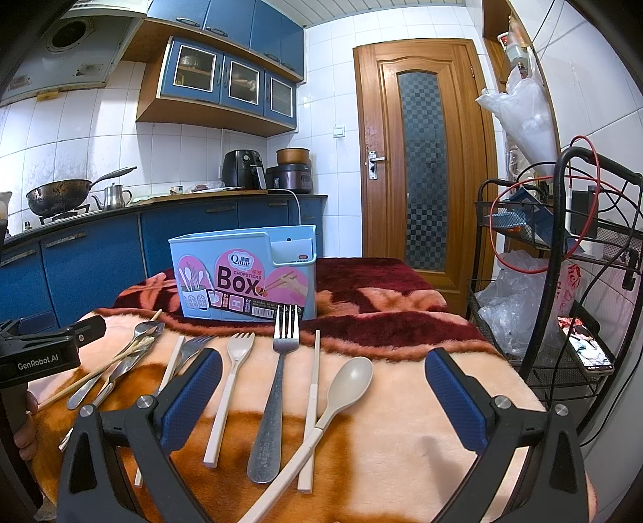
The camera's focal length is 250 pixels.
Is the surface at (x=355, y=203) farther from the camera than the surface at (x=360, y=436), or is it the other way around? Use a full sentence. In terms of distance to the camera, between the surface at (x=355, y=203) and the surface at (x=360, y=436) the larger belongs to the surface at (x=355, y=203).
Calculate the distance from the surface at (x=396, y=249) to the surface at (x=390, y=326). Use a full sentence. The surface at (x=396, y=249) and the surface at (x=390, y=326) are 50.0 inches apart.
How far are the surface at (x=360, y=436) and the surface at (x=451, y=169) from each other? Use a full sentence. A string stretched from the surface at (x=360, y=436) to the surface at (x=451, y=169) would measure 57.8 inches.
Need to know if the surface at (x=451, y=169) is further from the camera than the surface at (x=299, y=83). No.
